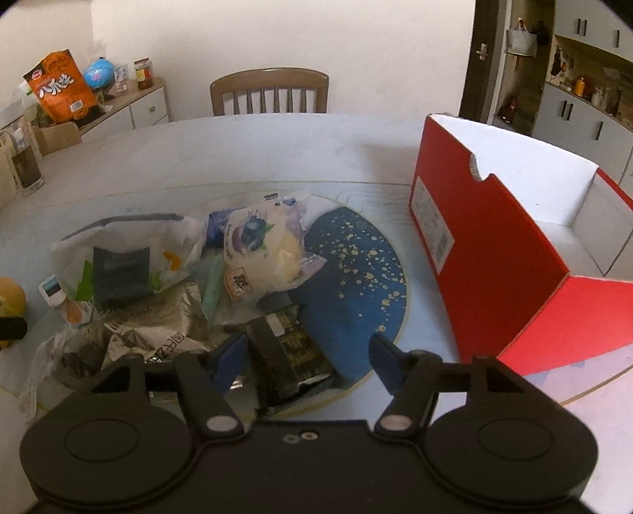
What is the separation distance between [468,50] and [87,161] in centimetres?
137.6

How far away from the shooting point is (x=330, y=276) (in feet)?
0.775

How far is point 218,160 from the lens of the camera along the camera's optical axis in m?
0.385

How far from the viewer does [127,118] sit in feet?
2.458

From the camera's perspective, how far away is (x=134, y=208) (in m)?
0.305

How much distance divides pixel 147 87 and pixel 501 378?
1.346 m

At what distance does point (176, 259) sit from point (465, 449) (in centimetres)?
18.9

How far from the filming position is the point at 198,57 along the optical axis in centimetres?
88.9

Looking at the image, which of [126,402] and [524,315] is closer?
[126,402]

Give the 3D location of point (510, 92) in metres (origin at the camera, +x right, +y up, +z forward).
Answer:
(1.932, 1.717, 1.960)

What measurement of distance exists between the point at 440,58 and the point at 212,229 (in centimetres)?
121.7

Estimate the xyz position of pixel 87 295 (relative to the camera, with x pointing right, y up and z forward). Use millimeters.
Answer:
(-152, -17, 157)

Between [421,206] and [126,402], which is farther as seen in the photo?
[421,206]

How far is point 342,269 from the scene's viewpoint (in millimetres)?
241

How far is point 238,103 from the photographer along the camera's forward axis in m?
0.997

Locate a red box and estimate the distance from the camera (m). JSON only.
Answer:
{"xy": [514, 256], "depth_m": 0.129}

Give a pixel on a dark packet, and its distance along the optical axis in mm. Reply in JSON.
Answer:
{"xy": [295, 352], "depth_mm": 147}

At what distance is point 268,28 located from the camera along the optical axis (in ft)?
2.721
